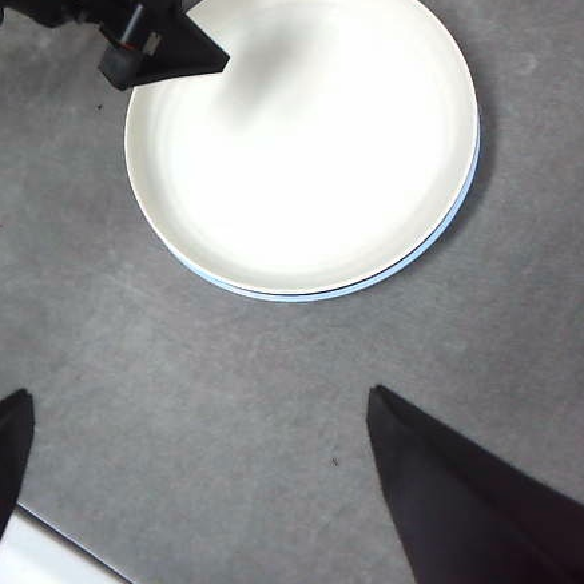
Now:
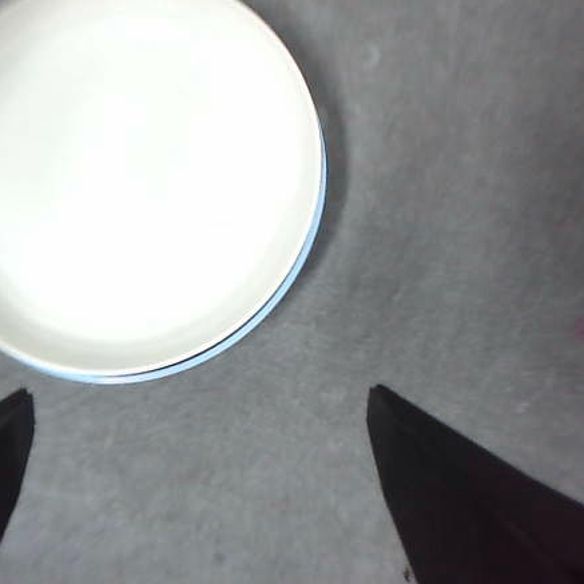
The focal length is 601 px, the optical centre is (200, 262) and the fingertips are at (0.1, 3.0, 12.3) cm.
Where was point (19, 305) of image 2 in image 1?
[194, 233]
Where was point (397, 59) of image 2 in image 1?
[552, 69]
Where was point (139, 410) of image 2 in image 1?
[281, 334]
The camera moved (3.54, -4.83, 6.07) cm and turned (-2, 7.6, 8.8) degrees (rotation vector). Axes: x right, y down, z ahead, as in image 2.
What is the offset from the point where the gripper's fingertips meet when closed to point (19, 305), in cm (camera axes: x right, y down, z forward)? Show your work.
Match in image 1: (194, 233)
Lens distortion: small
Without the rotation = (194, 233) rotated by (2, -7.6, -8.8) degrees = (108, 219)
Shift in x = 108 - 19 = 89 px
Pixels from centre = 108 - 200 = -92 px
Depth = (focal length × move right - pixels from centre × move ahead) / shift = (601 × 3.54 - (-92) × 6.07) / 89 = (2127.54 - (-558.44)) / 89 = 2685.98 / 89 = 30.2 cm
Right of the camera = (x - centre x) × depth / focal length = (19 - 200) × 30.2 / 601 = -9.1 cm
Down from the camera = (y - centre y) × depth / focal length = (305 - 262) × 30.2 / 601 = 2.2 cm
From the fingertips = (right, down, depth) - fingertips = (-9.1, 2.2, 30.2) - (0.1, 3.0, 12.3) = (-9.2, -0.8, 17.9) cm
Between the fingers? no
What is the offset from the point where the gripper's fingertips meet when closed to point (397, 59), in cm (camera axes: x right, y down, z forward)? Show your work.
Match in image 1: (552, 69)
Lens distortion: small
Without the rotation = (552, 69) rotated by (2, -7.6, -8.8) degrees = (423, 15)
Shift in y = 15 - 59 = -44 px
Pixels from centre = 15 - 262 = -247 px
Depth = (focal length × move down - pixels from centre × move ahead) / shift = (601 × (-4.83) - (-247) × 6.07) / (-44) = (-2902.83 - (-1499.29)) / (-44) = -1403.54 / (-44) = 31.9 cm
Right of the camera = (x - centre x) × depth / focal length = (397 - 200) × 31.9 / 601 = 10.5 cm
Down from the camera = (y - centre y) × depth / focal length = (59 - 262) × 31.9 / 601 = -10.8 cm
From the fingertips = (right, down, depth) - fingertips = (10.5, -10.8, 31.9) - (0.1, 3.0, 12.3) = (10.4, -13.8, 19.6) cm
Between the fingers? no
